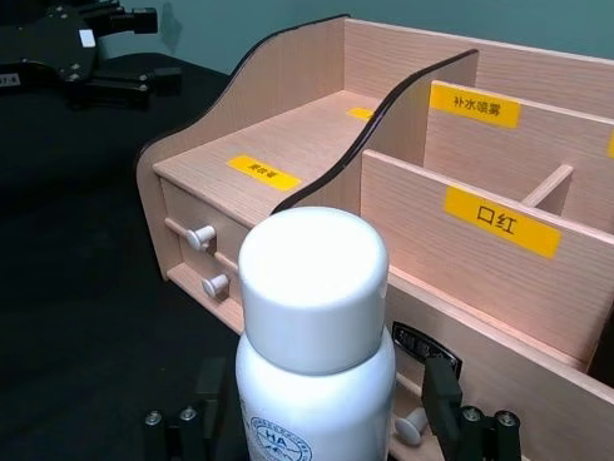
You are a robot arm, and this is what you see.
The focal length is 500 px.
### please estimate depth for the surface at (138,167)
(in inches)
11.1 in or so.

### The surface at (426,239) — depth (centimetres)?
23.8 cm.

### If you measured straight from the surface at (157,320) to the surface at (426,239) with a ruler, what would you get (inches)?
Somewhere around 6.6 in.

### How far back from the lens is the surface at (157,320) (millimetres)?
It's 300 mm away.

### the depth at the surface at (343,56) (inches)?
That's 14.5 in.

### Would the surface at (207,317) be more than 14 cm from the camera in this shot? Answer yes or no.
yes

